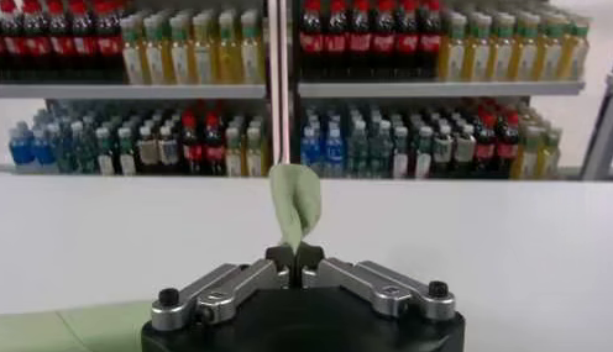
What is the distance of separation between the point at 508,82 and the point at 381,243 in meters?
1.073

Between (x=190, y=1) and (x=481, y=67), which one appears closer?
(x=481, y=67)

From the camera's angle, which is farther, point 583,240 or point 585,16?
point 585,16

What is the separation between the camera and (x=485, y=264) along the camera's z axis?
35.9cm

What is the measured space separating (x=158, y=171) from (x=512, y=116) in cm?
119.1

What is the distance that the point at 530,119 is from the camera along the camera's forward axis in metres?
1.412

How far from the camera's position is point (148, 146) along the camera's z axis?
4.412 ft

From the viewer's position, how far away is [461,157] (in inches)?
52.72

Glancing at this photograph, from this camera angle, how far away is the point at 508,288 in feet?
1.090

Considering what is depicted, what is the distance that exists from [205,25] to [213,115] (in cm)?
28.2

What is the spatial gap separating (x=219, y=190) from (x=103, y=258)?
15.4cm

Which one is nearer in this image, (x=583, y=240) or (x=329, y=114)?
(x=583, y=240)

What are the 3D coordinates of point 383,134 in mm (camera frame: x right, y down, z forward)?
(246, -133, 1315)

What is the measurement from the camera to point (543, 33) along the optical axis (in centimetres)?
121.8

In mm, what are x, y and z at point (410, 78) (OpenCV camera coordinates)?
(321, -300, 1273)

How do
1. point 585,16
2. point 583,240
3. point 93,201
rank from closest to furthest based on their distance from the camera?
point 583,240 → point 93,201 → point 585,16

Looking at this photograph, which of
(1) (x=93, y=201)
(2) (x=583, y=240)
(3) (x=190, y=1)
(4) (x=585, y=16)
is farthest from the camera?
(3) (x=190, y=1)

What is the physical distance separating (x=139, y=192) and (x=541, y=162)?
1.300m

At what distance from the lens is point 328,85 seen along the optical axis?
1233 mm

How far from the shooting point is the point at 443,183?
0.502 m

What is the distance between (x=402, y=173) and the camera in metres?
1.365

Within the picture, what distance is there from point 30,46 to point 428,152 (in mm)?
1273

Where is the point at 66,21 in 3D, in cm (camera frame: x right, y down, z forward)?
(-71.5, -45.8, 122.1)
